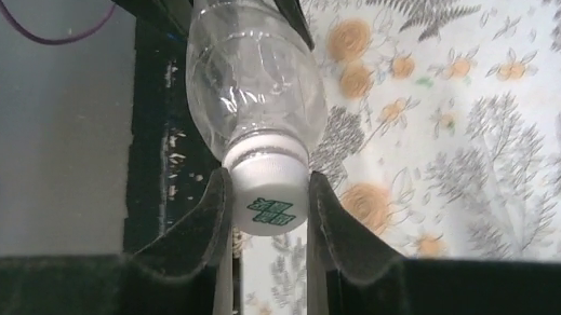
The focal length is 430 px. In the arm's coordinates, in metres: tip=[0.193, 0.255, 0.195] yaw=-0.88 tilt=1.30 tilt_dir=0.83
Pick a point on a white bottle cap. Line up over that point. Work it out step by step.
White bottle cap: at (269, 192)
Going straight down, the gripper lands at: (276, 182)
Offset right in the image ≈ 0.003 m
Offset up in the image ≈ -0.006 m
Image right, in the arm's axes = (cos(yaw), sin(yaw)) = (cos(-0.88), sin(-0.88)) = (0.637, -0.771)
Image up, in the arm's axes = (-sin(yaw), cos(yaw)) = (0.771, 0.637)
Move = offset right · image right + offset up · image up = 0.003 · (0.637, -0.771) + (-0.006) · (0.771, 0.637) = (-0.003, -0.006) m
New position = tip + move = (0.193, 0.255) + (-0.003, -0.006) = (0.190, 0.249) m
Length of the move = √((-0.003)² + (-0.006)²) = 0.007 m
Lined up already (within 0.02 m)? 0.007 < 0.02, so yes
